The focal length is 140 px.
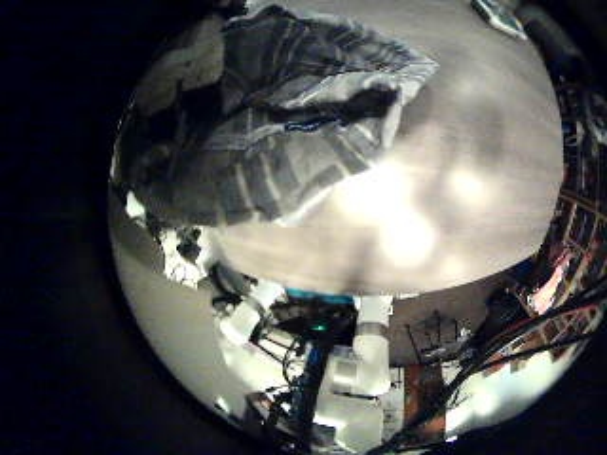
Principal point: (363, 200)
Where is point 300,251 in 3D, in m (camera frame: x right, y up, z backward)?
(-0.156, -0.125, -0.320)

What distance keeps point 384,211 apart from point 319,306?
0.54 meters

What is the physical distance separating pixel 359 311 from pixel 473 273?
1.144ft

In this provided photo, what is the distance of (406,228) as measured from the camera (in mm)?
271

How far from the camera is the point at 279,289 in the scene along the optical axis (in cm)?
49.1

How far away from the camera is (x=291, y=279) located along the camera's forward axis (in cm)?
35.8

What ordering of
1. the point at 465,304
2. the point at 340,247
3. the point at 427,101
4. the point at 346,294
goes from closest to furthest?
the point at 427,101 < the point at 340,247 < the point at 346,294 < the point at 465,304

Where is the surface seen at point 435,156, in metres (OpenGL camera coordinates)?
(0.125, 0.077, -0.228)

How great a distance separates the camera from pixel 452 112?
7.93 inches

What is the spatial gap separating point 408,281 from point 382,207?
203mm

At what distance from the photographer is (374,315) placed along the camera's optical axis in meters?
0.34

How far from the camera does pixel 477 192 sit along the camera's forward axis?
0.767 feet

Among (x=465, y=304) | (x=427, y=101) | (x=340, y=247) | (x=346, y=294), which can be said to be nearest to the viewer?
(x=427, y=101)

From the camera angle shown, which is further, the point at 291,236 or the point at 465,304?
the point at 465,304

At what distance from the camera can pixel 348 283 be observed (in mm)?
330

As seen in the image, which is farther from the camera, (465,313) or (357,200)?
(465,313)

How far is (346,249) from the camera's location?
30.1 centimetres

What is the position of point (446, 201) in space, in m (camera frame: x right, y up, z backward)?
(0.156, -0.003, -0.247)

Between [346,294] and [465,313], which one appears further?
[465,313]

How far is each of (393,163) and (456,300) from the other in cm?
196.2

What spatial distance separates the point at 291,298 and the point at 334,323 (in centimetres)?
23.7

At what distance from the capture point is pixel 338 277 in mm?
329

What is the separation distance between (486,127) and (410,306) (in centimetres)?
183.0
